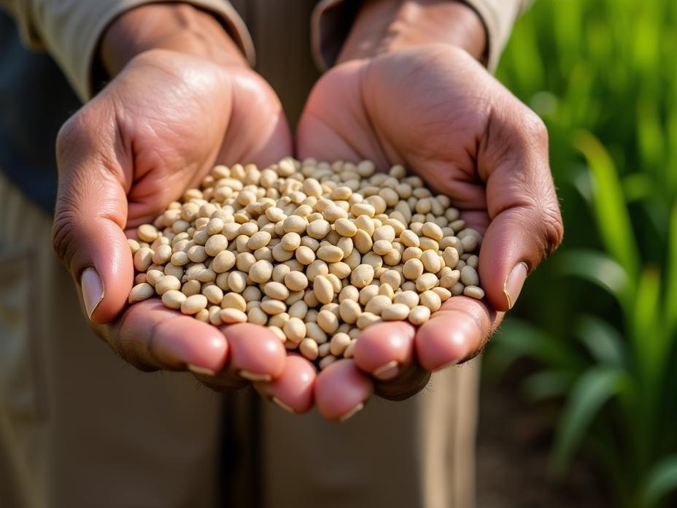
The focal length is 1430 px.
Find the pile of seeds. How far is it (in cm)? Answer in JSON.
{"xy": [308, 253], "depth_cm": 51.5}
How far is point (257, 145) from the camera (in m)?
0.563
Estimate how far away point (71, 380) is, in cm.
58.4
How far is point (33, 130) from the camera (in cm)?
57.6
